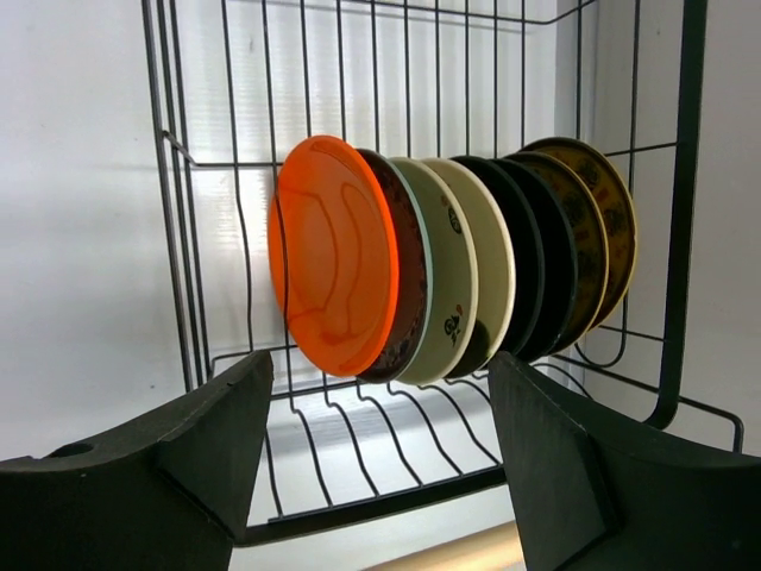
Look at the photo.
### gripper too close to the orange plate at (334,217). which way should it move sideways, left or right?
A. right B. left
A

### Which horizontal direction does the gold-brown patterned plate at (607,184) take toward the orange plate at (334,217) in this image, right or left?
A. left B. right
A

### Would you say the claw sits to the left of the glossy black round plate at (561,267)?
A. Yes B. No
A

